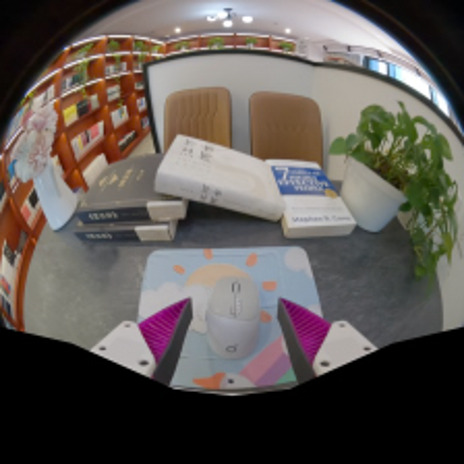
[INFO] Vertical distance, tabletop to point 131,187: 6.4 centimeters
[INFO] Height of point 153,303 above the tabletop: 0.0 centimeters
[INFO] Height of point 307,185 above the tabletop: 2.5 centimeters
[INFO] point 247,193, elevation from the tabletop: 5.7 centimeters
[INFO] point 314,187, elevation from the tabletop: 2.6 centimeters
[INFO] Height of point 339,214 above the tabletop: 2.8 centimeters
